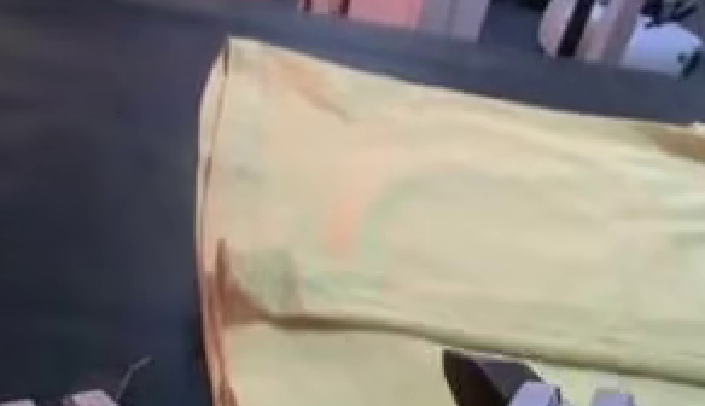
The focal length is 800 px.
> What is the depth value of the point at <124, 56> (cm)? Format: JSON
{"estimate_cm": 45.6}
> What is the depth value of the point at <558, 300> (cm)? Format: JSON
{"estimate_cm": 35.5}
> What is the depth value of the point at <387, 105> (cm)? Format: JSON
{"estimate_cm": 48.2}
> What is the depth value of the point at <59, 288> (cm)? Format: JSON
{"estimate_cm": 28.2}
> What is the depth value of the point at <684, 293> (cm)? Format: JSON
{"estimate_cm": 38.7}
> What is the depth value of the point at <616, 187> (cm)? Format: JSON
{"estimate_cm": 46.5}
